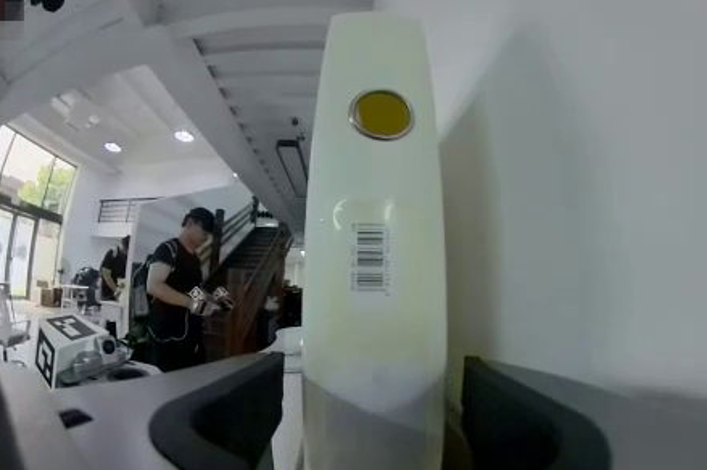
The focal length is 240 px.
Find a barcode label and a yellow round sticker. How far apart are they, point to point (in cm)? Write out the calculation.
Barcode label: pixel (369, 251), depth: about 10.1 cm
Yellow round sticker: pixel (380, 115), depth: about 11.5 cm
Gap in the image plane: about 6.8 cm
Depth gap = 11.5 - 10.1 = 1.4 cm
Straight-line distance = sqrt(gap in the image plane^2 + depth gap^2) = sqrt(6.8^2 + 1.4^2) = 6.9 cm
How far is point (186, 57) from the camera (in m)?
1.131
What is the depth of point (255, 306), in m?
3.164
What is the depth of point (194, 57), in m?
1.182
